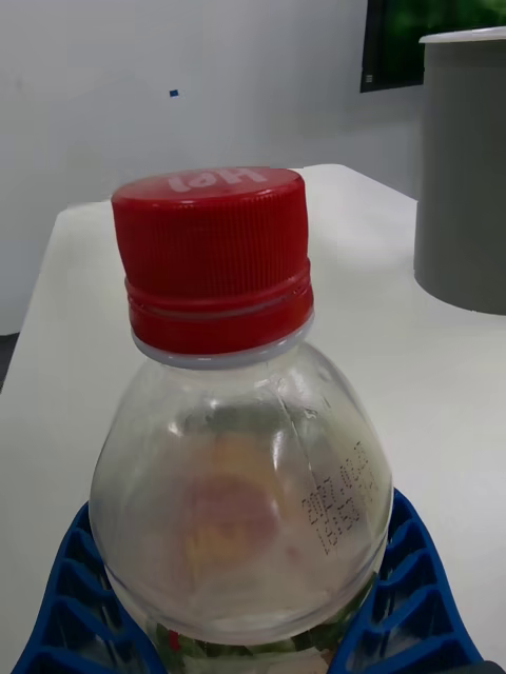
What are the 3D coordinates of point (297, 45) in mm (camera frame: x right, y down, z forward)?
(185, -1116, 1548)

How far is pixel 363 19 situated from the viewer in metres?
1.560

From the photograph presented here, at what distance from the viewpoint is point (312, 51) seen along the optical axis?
157.2 cm

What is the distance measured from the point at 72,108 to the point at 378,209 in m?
1.280

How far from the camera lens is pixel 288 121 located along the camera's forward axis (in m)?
1.695

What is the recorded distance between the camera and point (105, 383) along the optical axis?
0.367m

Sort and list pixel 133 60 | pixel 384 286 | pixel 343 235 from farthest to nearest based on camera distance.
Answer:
pixel 133 60
pixel 343 235
pixel 384 286

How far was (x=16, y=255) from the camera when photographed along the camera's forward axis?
5.374 ft

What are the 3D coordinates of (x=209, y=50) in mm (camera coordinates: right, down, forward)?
(-142, -1045, 1470)

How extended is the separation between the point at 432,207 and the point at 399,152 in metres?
1.796

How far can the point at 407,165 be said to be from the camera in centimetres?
199.9

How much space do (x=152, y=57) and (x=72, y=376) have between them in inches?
58.29

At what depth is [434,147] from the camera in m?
0.373

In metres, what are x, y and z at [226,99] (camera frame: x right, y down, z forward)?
(-0.087, -0.926, 1.576)

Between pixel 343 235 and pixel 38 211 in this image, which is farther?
pixel 38 211

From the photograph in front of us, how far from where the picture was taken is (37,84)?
137.6 cm

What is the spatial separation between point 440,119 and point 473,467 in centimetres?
28.8

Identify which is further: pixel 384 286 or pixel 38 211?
pixel 38 211

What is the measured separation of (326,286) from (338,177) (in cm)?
45.7

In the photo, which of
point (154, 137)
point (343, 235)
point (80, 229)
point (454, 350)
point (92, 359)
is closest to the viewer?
point (454, 350)

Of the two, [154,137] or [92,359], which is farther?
[154,137]

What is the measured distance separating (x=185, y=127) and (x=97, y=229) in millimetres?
1076

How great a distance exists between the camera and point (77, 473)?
0.288 meters
